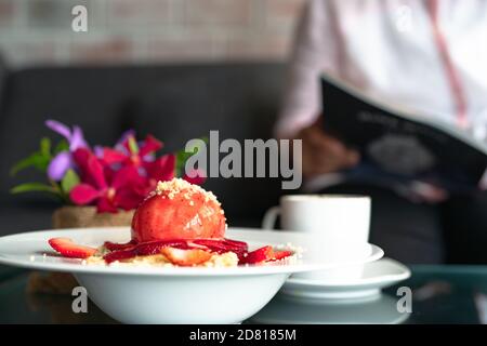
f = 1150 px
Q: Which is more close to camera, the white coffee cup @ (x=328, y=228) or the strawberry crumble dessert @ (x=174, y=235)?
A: The strawberry crumble dessert is closer.
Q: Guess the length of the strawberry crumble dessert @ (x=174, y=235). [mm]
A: Best guess, 174 millimetres.
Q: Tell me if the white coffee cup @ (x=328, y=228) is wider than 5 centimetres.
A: yes
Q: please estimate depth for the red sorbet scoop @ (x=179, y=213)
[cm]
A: It's 82.5 centimetres away.
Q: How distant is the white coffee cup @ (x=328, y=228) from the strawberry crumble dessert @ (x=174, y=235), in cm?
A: ~21.5 centimetres
